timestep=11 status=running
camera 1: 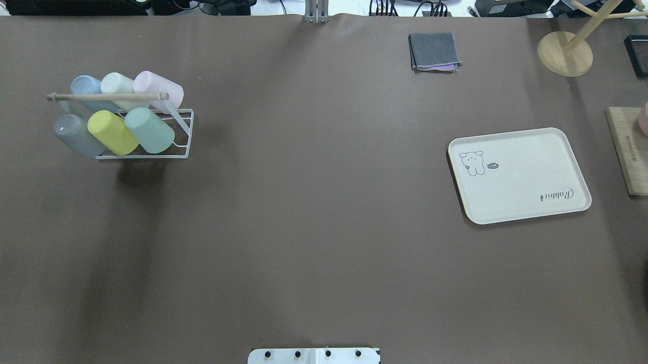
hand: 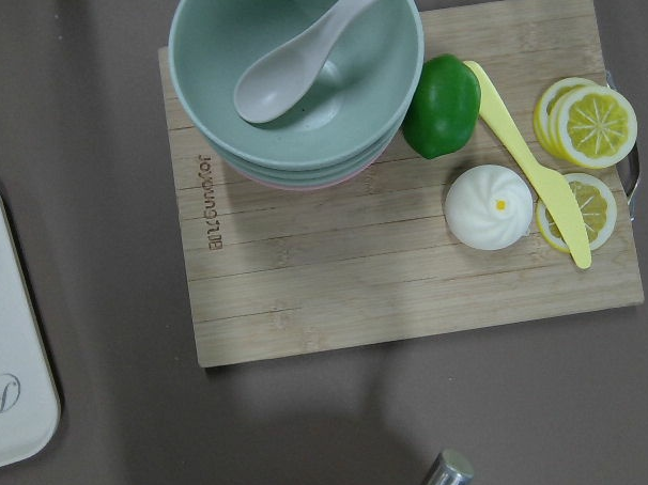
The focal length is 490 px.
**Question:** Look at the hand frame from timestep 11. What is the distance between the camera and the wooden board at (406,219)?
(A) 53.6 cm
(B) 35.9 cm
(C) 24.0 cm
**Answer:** B

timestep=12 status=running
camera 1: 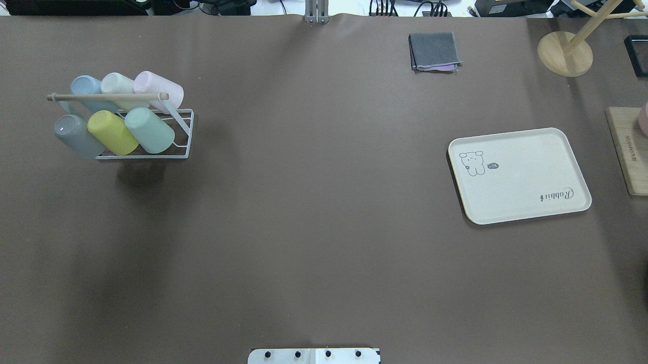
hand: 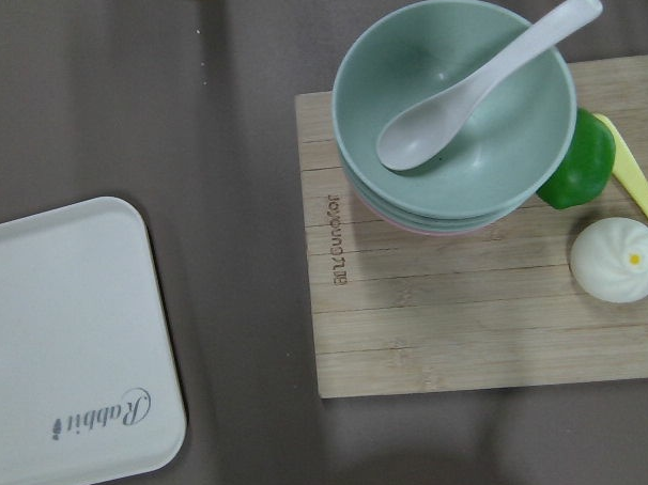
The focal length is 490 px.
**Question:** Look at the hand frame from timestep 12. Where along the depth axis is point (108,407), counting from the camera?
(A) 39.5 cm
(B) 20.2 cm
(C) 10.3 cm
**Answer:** A

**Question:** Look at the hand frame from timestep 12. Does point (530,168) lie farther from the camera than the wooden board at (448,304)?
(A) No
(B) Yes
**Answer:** A

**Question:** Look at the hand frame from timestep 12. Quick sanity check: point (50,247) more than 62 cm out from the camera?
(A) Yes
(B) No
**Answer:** B

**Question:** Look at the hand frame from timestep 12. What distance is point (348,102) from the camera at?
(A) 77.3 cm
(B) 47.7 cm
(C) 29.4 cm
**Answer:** C

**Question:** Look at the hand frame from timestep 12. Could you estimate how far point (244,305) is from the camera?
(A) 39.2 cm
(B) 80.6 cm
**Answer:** A

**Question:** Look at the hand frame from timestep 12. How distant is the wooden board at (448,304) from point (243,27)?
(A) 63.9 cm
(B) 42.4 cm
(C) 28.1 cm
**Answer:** C

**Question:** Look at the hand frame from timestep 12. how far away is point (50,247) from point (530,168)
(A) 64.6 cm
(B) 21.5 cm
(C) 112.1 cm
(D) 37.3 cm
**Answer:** D

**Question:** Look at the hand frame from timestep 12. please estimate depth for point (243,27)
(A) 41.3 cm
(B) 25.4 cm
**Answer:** A

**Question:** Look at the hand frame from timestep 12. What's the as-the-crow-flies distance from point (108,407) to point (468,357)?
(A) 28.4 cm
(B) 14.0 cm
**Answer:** A

